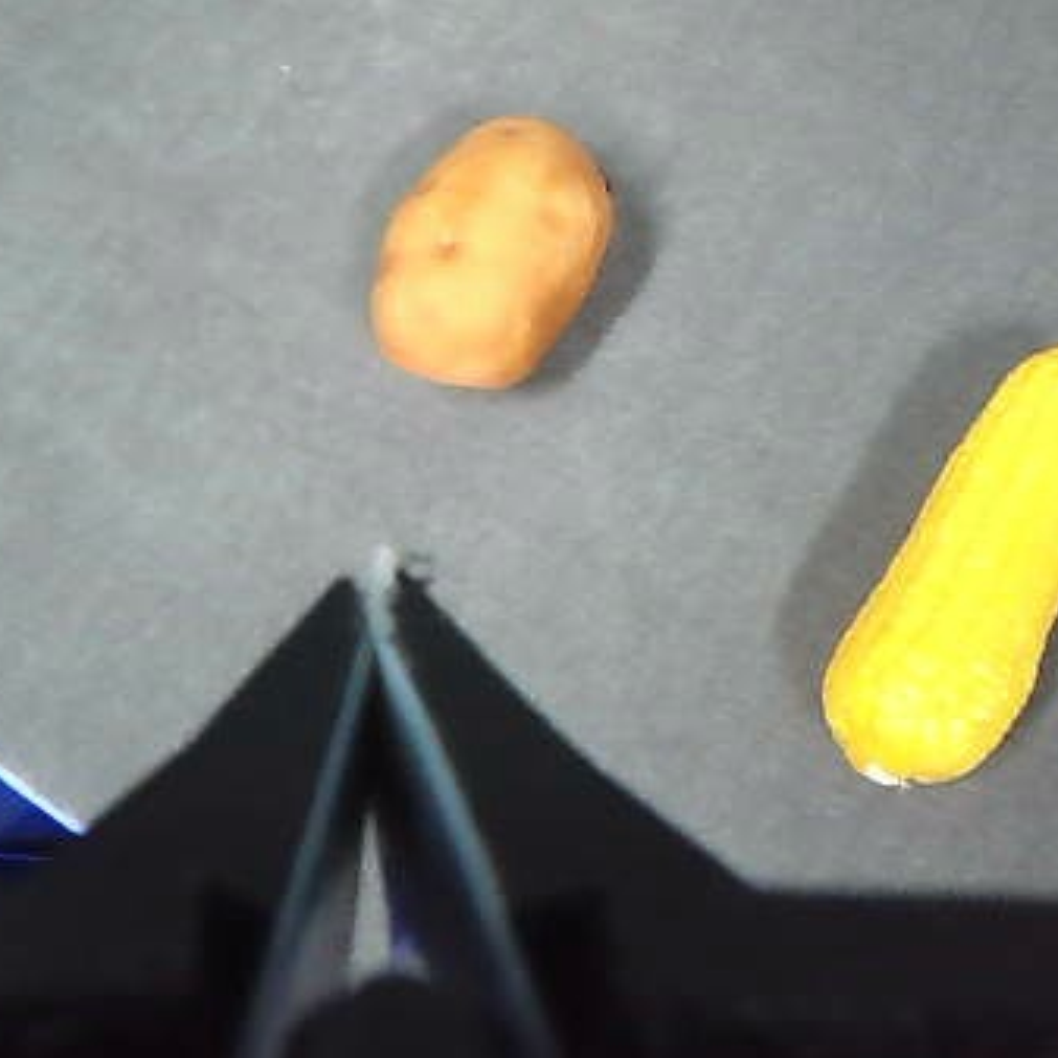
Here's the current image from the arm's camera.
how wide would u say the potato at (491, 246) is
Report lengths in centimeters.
roughly 6.3 centimeters

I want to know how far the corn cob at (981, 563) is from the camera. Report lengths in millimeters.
roughly 362 millimeters

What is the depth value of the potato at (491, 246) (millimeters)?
roughly 408 millimeters

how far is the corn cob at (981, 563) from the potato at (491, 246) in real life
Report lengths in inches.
roughly 6.1 inches

